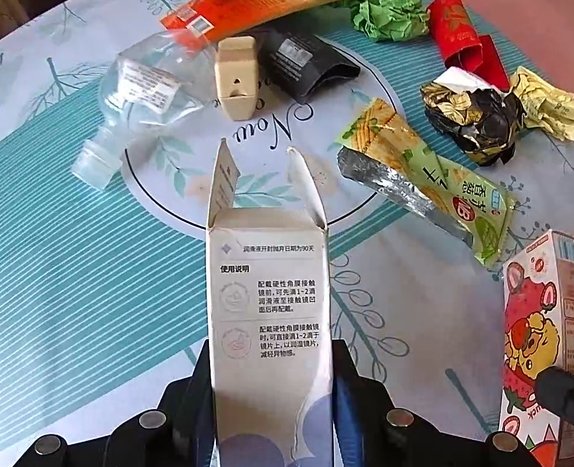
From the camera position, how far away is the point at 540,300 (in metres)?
0.145

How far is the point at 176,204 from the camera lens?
0.661ft

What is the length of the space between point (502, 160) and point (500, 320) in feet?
0.366

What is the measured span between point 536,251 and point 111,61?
13.33 inches

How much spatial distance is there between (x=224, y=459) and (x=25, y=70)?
0.377m

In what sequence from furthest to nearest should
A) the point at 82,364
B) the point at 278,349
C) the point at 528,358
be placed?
the point at 82,364 > the point at 528,358 > the point at 278,349

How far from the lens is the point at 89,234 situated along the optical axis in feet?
0.628

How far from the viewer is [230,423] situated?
8.4 centimetres

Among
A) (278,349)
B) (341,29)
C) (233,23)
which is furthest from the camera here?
(341,29)

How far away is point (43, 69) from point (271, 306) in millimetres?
330

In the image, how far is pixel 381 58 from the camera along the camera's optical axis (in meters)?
0.265

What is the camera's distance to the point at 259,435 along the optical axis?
0.084m

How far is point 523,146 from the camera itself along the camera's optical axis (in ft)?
0.790

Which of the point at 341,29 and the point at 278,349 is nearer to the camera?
the point at 278,349

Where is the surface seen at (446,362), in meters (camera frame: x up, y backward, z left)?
(-0.068, -0.172, -0.088)

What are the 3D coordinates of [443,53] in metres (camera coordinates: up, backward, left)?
(0.154, -0.253, -0.132)

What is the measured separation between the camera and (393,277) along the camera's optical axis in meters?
0.190

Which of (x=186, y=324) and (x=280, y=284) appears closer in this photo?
(x=280, y=284)

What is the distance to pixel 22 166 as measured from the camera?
21.1 centimetres

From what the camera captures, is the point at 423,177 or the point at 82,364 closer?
the point at 82,364

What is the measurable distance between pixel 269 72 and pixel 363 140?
9.4cm

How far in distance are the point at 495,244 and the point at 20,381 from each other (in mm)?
295

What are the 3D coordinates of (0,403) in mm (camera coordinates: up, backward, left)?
(-98, -145, 174)
